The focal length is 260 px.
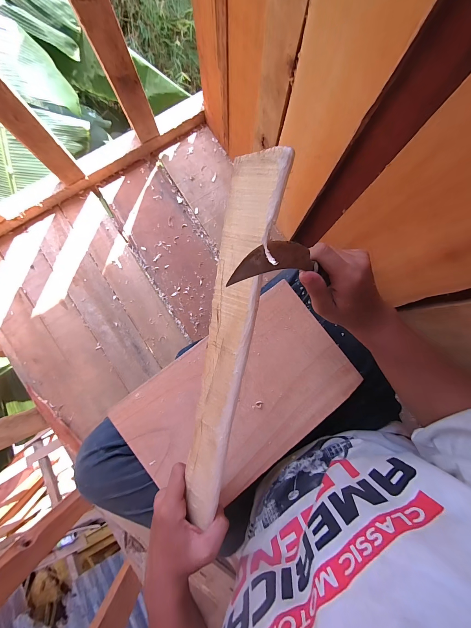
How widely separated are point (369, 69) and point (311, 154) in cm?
14.7

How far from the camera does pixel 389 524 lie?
0.726 feet

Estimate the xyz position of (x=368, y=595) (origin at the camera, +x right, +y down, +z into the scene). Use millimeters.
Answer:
(97, 205, 189)

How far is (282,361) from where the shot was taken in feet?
1.308

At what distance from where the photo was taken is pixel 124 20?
1.847 m

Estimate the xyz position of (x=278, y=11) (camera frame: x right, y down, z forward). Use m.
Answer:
(0.050, -0.345, 0.298)

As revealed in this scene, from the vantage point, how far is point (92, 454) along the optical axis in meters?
0.375

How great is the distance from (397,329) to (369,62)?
26.6cm

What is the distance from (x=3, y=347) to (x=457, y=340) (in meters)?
0.880

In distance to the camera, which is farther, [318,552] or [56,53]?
[56,53]

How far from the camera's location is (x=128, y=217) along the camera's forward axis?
0.652 metres

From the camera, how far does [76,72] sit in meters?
1.214

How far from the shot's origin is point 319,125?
0.342 meters

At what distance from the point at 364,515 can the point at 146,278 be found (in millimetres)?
586

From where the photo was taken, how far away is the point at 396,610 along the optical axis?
173mm

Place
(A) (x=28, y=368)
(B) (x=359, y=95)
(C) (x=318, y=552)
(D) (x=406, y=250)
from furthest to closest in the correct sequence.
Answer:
1. (A) (x=28, y=368)
2. (D) (x=406, y=250)
3. (B) (x=359, y=95)
4. (C) (x=318, y=552)

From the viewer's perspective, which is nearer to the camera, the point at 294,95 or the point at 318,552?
the point at 318,552

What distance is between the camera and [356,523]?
0.791ft

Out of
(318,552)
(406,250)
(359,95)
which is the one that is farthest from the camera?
(406,250)

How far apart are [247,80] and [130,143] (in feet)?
1.127

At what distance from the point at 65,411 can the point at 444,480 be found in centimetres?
69.6

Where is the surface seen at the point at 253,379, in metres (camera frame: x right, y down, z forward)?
(0.027, 0.098, 0.392)
